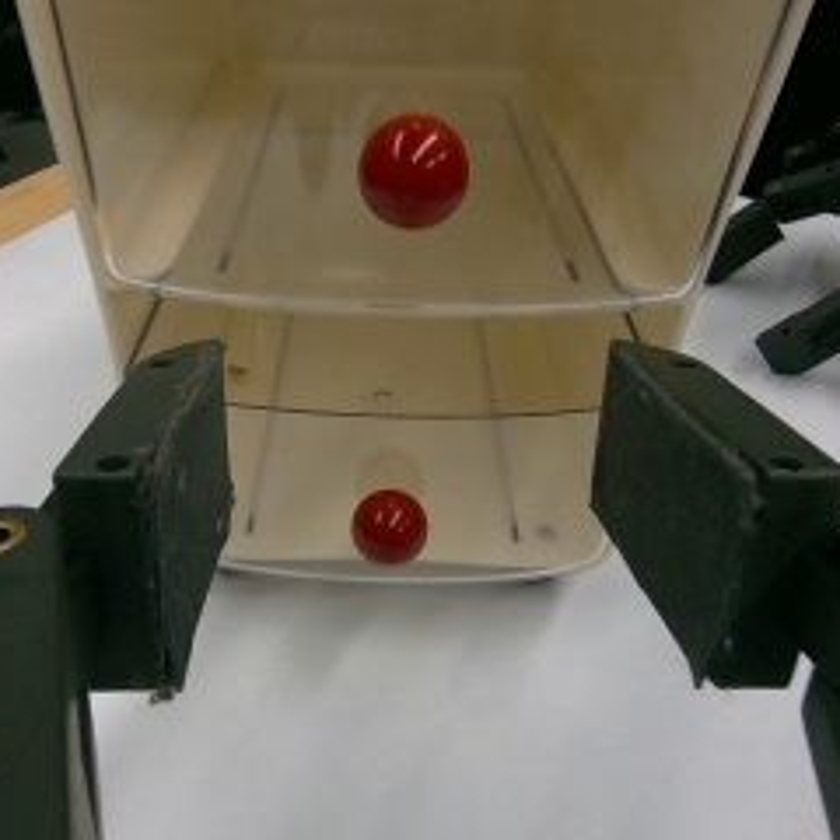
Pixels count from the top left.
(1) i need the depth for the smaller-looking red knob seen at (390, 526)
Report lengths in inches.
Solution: I'd say 6.6 in.
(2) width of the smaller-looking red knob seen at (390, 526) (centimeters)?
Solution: About 1.6 cm.
